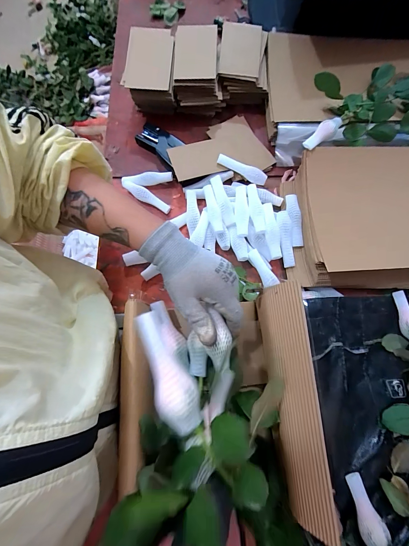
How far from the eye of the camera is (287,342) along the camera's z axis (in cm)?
27.5

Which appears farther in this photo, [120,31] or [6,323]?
[120,31]

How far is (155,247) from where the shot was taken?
0.292 m

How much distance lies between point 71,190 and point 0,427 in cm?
22.5

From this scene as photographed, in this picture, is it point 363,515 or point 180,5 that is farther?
point 180,5

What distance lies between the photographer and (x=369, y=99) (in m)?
0.497

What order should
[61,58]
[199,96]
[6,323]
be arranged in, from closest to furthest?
[6,323]
[199,96]
[61,58]

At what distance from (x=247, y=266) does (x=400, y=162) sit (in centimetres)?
33.6

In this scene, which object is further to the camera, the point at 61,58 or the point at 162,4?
the point at 61,58

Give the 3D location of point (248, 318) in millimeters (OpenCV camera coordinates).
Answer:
(62, 60, 366)

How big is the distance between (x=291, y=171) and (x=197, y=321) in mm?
395

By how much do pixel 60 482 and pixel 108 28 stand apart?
7.513 ft

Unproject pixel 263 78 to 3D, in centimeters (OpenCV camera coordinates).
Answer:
(12.3, -40.2, 51.4)

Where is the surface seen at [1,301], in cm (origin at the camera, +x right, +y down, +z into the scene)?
(-14.6, 1.9, 19.5)

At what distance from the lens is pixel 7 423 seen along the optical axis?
14.6 cm

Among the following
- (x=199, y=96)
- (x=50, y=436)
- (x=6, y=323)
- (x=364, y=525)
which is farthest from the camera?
(x=199, y=96)

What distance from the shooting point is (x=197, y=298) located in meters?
0.292

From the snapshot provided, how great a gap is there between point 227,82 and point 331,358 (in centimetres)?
54.4

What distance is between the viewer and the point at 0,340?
184 mm

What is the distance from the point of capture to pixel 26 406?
157mm

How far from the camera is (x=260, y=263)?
0.461 meters

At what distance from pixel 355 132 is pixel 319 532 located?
59.2cm

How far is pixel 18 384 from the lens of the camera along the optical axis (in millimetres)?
162
